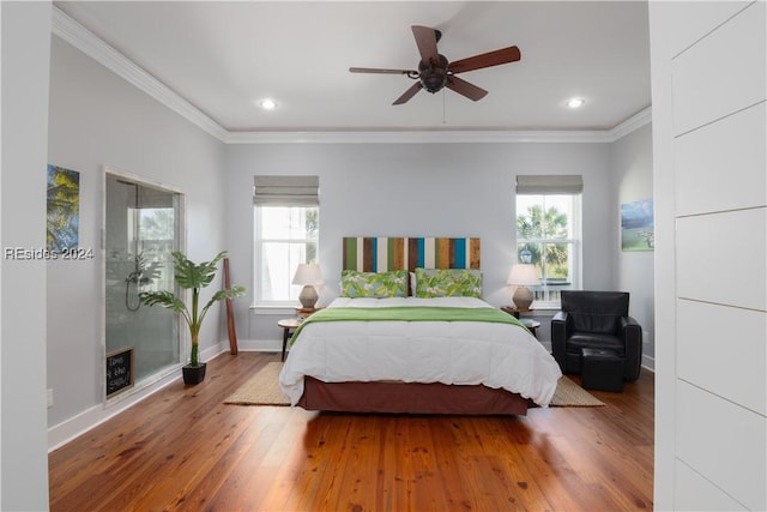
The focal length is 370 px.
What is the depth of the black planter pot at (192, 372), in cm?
356.4
